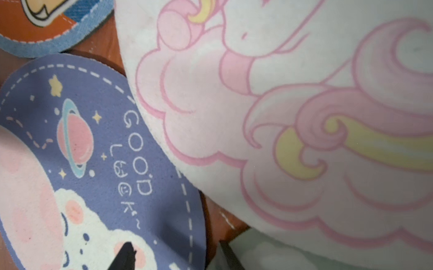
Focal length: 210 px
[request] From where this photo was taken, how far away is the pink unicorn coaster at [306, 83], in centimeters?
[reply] Its depth is about 7.8 cm.
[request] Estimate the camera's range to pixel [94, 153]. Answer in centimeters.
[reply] It's 10.2 cm away.
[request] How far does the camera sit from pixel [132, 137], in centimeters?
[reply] 9.5 cm or so.
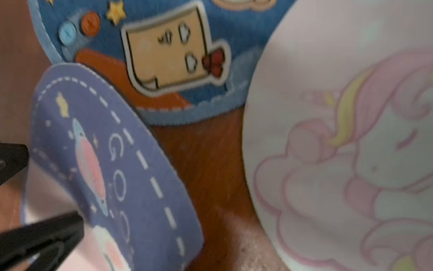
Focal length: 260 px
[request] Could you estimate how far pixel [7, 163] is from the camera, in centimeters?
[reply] It's about 13.7 cm away.
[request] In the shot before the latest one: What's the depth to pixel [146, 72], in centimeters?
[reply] 8.8 cm, roughly.
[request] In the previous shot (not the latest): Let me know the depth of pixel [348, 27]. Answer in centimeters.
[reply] It's roughly 7.3 cm from the lens.
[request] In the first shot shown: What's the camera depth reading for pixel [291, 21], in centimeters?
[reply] Around 7.5 cm.
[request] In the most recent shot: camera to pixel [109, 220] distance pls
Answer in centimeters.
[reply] I'd estimate 11.5 cm.
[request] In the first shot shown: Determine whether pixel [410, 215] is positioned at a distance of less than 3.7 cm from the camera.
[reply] no
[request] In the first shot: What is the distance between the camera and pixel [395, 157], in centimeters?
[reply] It's about 7.8 cm away.
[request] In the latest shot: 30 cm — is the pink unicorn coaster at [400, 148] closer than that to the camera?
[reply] yes
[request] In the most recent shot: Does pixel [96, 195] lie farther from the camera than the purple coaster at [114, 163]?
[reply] yes
